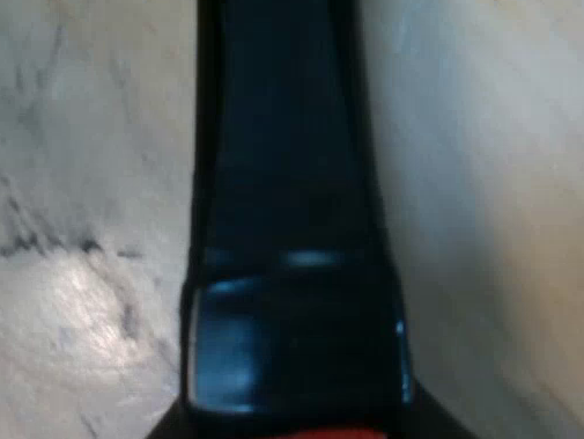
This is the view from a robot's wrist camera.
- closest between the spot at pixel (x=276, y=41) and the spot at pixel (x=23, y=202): The spot at pixel (x=276, y=41)
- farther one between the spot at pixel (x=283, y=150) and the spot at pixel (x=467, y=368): The spot at pixel (x=467, y=368)
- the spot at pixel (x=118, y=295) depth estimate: 13.3 centimetres
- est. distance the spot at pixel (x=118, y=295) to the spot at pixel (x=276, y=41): 6.7 centimetres
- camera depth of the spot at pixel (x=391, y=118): 13.2 centimetres
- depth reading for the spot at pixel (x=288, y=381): 7.8 centimetres
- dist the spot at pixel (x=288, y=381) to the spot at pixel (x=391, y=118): 6.8 centimetres
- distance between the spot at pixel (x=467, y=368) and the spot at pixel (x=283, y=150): 6.3 centimetres
